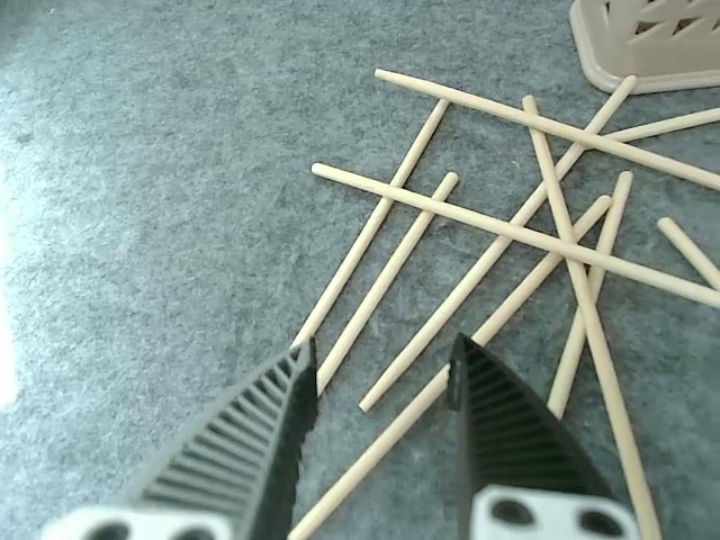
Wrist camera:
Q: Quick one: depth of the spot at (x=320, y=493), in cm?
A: Approximately 18.1 centimeters.
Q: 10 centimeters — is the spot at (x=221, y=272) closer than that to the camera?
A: No.
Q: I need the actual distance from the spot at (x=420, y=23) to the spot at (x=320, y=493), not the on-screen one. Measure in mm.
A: Approximately 244 millimeters.
